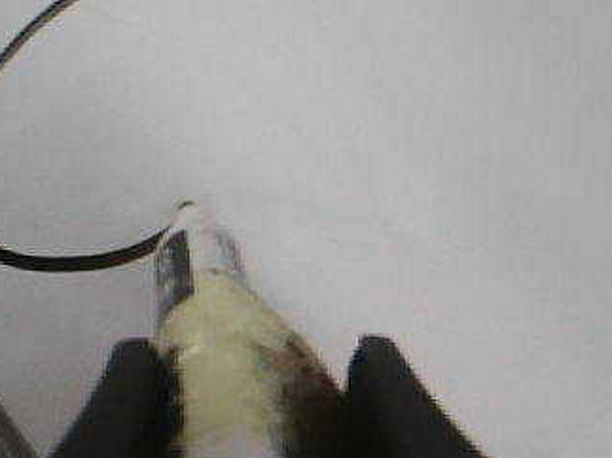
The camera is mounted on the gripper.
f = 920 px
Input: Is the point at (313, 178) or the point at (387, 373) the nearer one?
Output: The point at (387, 373).
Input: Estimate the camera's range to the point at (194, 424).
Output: About 9.7cm.
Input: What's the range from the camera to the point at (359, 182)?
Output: About 18.0cm.
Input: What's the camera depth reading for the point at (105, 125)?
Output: About 19.2cm.
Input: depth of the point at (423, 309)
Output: About 17.9cm.
